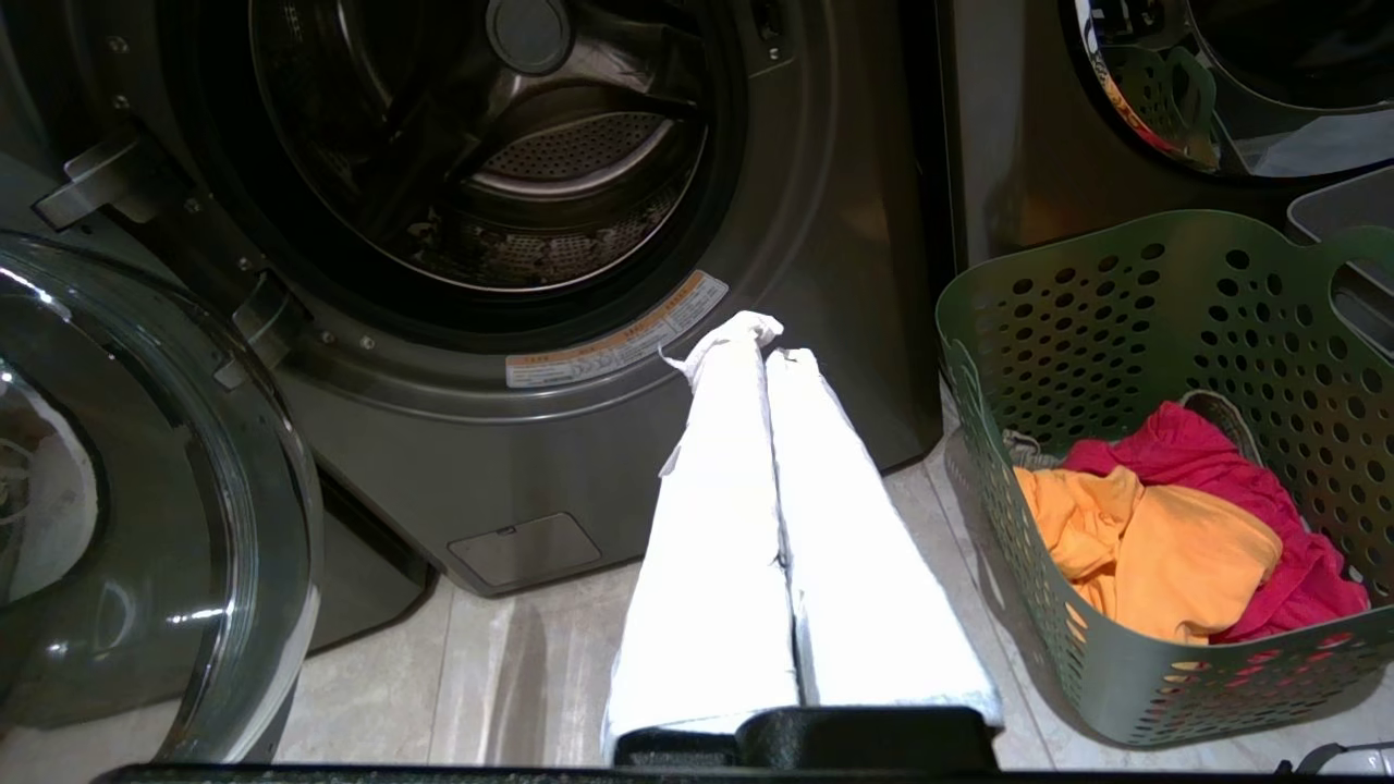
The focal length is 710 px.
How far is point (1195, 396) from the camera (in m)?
0.67
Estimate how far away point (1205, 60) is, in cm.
52.6
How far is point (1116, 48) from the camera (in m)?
0.52
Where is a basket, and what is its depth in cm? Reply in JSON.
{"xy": [1144, 326], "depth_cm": 70.0}
